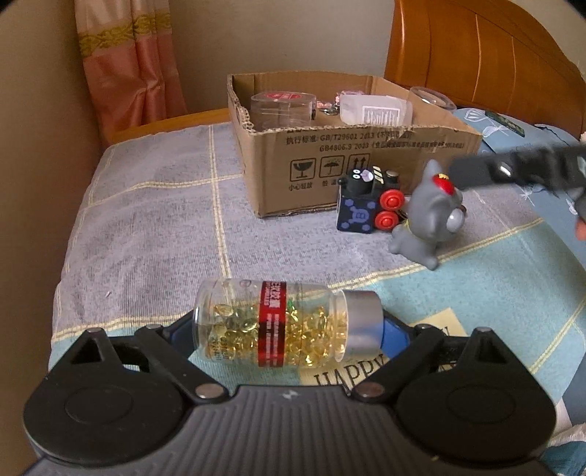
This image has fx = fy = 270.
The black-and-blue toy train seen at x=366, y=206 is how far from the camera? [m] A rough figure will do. Roughly 0.20 m
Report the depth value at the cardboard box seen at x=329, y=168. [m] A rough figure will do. Roughly 0.21 m
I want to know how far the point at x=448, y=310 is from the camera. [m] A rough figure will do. Roughly 0.17 m
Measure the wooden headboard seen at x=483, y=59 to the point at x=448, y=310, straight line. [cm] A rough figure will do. Roughly 109 cm
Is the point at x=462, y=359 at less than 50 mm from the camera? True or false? False
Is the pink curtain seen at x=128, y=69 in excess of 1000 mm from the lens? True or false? False
